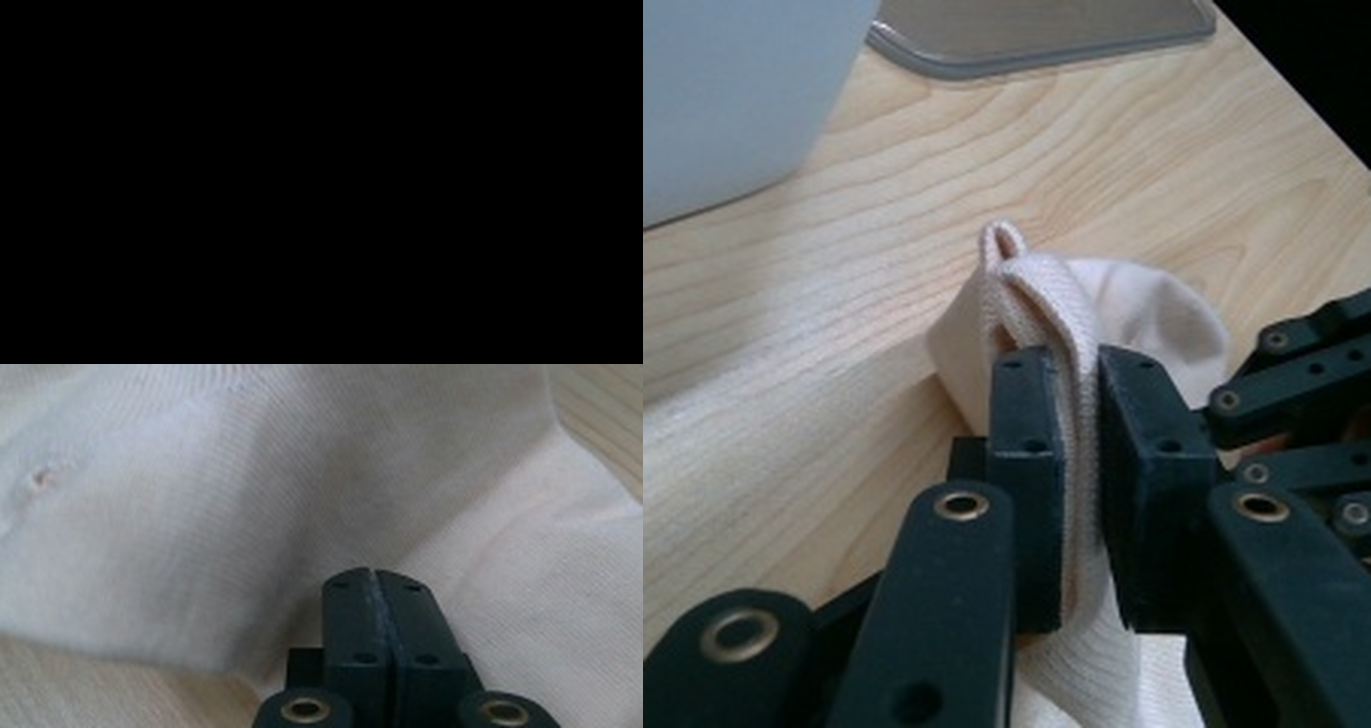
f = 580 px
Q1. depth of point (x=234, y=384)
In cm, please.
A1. 7.9

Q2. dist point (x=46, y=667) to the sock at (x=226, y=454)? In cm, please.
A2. 6.8

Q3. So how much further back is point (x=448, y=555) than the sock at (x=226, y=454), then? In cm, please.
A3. 2.8

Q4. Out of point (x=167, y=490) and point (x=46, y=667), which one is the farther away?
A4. point (x=46, y=667)

